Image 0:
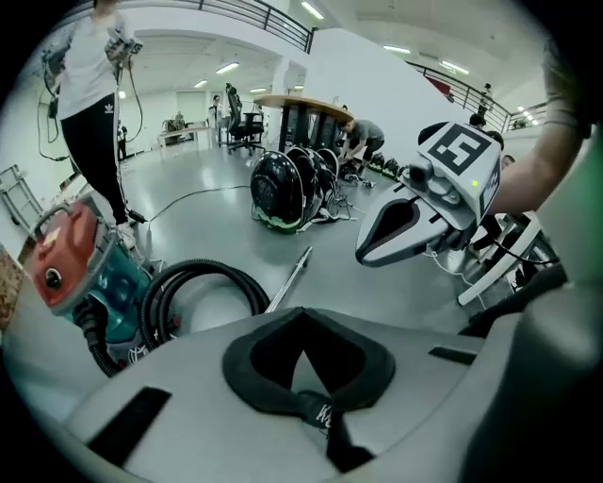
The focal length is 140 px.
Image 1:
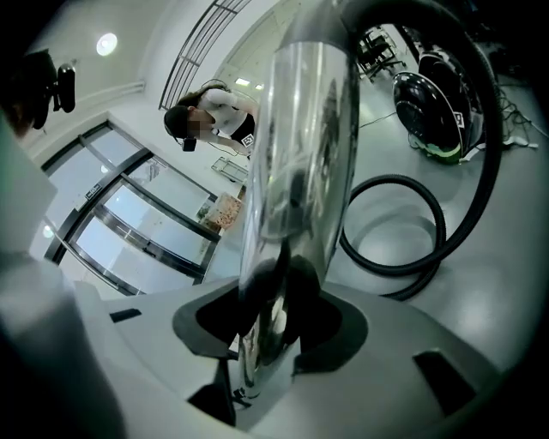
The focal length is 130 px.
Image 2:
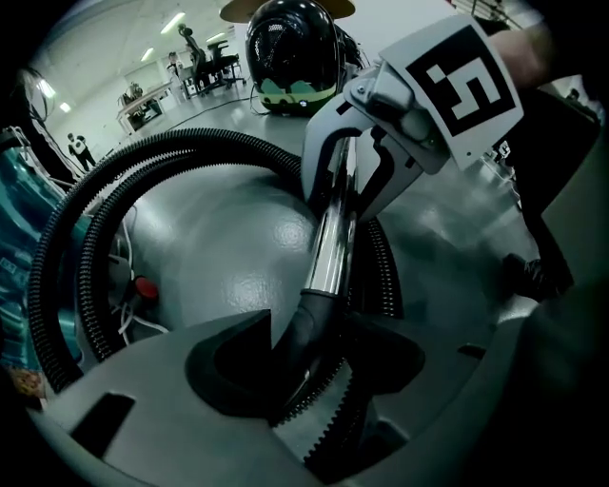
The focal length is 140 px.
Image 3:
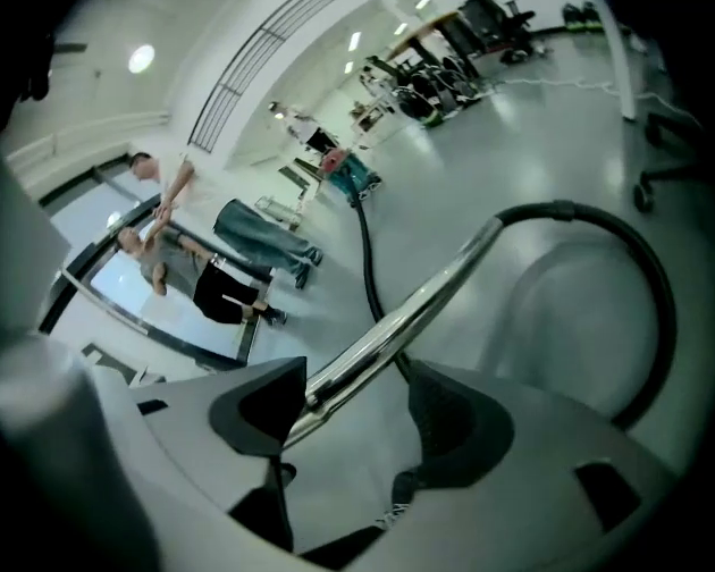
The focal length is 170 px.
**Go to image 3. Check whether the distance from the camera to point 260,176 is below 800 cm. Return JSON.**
{"value": true}

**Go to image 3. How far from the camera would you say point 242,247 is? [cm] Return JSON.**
{"value_cm": 113.2}

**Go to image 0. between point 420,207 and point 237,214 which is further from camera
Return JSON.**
{"value": "point 237,214"}

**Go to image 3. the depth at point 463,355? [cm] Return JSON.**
{"value_cm": 37.3}

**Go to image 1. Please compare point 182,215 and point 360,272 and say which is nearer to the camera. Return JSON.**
{"value": "point 360,272"}

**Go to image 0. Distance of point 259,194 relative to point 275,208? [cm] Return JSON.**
{"value_cm": 9.8}

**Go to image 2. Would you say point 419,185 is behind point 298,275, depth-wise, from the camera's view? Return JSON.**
{"value": true}

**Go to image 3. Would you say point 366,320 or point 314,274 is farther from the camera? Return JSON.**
{"value": "point 314,274"}

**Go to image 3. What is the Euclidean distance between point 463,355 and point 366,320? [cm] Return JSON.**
{"value_cm": 38.3}

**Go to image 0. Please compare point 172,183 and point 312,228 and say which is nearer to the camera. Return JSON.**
{"value": "point 312,228"}

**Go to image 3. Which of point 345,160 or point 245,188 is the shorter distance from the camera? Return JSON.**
{"value": "point 345,160"}

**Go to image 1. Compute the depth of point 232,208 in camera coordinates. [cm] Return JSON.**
{"value_cm": 277.4}

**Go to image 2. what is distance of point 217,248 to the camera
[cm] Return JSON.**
{"value_cm": 19.4}

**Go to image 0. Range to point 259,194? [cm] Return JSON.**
{"value_cm": 62.4}

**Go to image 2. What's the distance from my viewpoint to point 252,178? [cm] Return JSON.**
{"value_cm": 26.5}

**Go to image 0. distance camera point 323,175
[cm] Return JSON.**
{"value_cm": 80.9}

